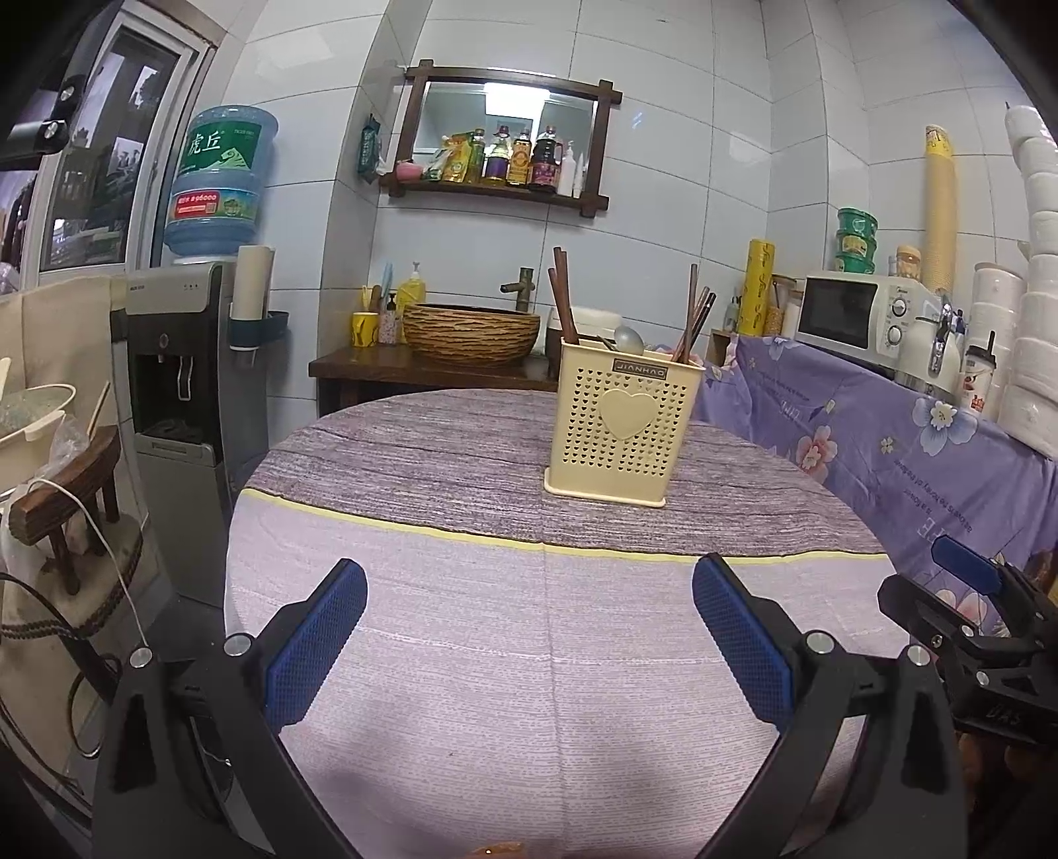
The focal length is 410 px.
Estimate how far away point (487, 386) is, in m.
0.955
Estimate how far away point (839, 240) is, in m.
0.873
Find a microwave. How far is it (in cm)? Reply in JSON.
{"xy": [854, 311], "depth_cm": 80.2}
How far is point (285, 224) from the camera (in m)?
0.807
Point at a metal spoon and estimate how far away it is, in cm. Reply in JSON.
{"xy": [629, 339], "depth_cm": 40.0}
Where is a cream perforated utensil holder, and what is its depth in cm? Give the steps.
Location: (620, 430)
Endpoints: (556, 415), (684, 433)
Size in the image = sqrt((684 - 556)**2 + (433 - 415)**2) = 129 px
Real size ~ 13.0 cm
Depth = focal length * real size / size in the image = 410 * 13.0 / 129 = 41.3 cm
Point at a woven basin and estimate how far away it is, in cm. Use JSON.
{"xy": [471, 334], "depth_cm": 94.7}
